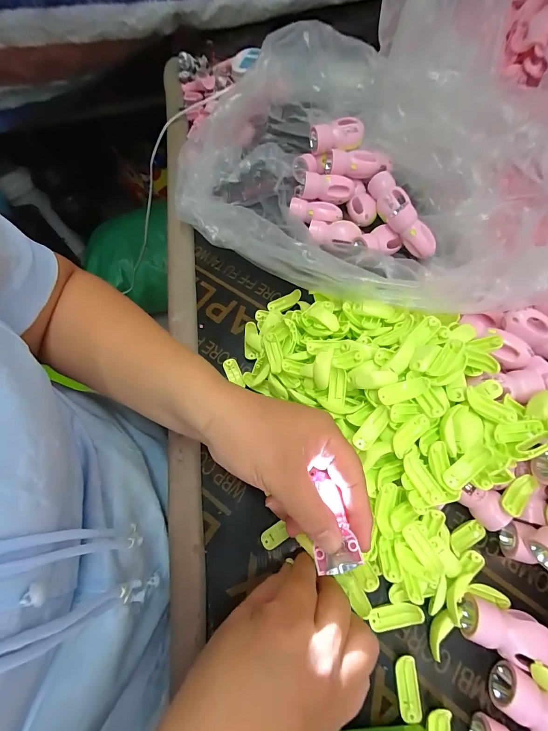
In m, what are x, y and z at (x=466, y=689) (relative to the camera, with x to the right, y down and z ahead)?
(0.147, 0.248, 0.246)

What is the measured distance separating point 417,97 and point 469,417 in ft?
1.22

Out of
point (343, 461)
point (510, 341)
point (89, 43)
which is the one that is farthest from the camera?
point (89, 43)

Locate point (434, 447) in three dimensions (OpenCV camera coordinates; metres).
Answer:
(0.127, 0.065, 0.253)

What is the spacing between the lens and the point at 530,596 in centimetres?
26.7

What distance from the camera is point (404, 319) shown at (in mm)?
306

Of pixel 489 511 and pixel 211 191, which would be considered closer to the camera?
pixel 489 511

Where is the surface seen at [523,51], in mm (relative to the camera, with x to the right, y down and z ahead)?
(341, -431, 439)

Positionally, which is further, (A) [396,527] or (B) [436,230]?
(B) [436,230]

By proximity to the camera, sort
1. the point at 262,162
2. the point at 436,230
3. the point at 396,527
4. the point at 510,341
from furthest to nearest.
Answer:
the point at 262,162
the point at 436,230
the point at 510,341
the point at 396,527

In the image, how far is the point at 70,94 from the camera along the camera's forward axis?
0.69m

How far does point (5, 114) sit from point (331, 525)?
101.7cm

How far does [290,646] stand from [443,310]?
0.28 meters

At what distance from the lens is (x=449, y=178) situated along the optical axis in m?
0.35

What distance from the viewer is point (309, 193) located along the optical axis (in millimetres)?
401

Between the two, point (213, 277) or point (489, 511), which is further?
point (213, 277)

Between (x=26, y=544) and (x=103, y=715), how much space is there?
0.595 ft

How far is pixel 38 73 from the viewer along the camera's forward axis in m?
0.62

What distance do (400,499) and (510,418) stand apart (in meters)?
0.11

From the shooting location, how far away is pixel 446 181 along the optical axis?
358mm

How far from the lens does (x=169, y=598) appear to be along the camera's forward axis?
0.944ft

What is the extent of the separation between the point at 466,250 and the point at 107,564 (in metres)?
0.42

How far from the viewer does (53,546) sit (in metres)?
0.17
